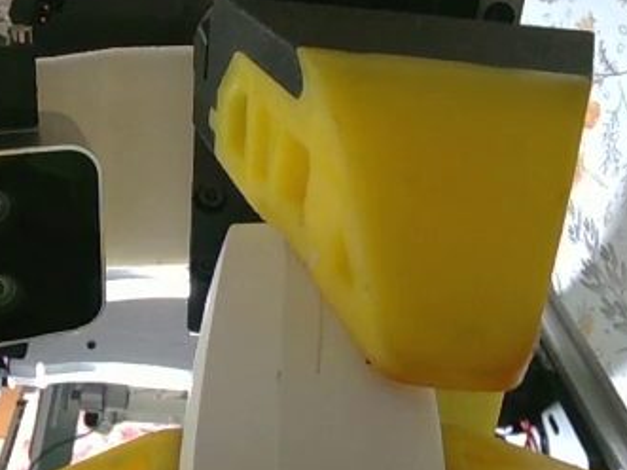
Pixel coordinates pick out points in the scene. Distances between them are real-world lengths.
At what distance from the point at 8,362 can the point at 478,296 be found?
413 mm

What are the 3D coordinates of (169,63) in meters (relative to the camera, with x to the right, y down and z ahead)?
(-0.031, -0.037, 0.156)

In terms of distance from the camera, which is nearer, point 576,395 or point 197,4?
point 197,4

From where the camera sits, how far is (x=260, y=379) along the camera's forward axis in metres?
0.079

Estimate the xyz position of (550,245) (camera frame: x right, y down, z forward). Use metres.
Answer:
(0.025, 0.001, 0.078)

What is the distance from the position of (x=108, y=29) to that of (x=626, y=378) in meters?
0.355

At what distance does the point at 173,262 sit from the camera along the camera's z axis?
17.3 cm

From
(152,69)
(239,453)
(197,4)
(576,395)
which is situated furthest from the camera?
(576,395)

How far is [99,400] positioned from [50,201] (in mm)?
992

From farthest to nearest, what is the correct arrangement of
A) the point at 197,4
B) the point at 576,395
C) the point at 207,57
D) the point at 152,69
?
the point at 576,395, the point at 197,4, the point at 152,69, the point at 207,57

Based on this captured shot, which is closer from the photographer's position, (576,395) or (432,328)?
(432,328)

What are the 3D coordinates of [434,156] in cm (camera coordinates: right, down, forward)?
(1.3, -0.8, 7.7)

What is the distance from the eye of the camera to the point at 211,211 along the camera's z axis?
0.514ft

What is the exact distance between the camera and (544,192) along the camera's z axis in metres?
0.079

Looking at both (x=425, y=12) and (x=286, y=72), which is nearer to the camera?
(x=286, y=72)

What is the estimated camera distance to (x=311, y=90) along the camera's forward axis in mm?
82

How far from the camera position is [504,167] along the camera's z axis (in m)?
0.078

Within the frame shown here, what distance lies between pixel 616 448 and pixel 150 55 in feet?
1.238

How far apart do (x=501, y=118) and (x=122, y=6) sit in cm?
14.7

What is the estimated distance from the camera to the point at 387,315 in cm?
7.6

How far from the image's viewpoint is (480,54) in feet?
0.296

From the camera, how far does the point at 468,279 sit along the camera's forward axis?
0.077m
